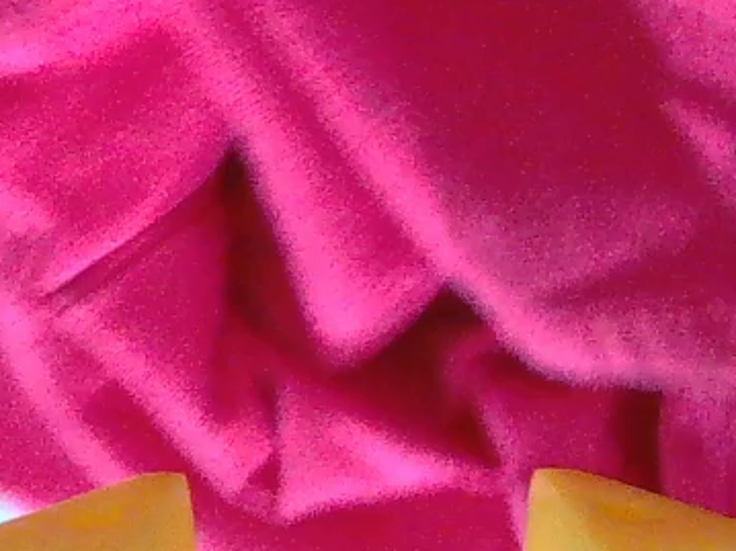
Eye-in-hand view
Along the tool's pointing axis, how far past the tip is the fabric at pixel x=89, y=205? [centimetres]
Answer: Estimated 5.3 centimetres.
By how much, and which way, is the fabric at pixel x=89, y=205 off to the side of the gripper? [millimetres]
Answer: 45 millimetres left or so.
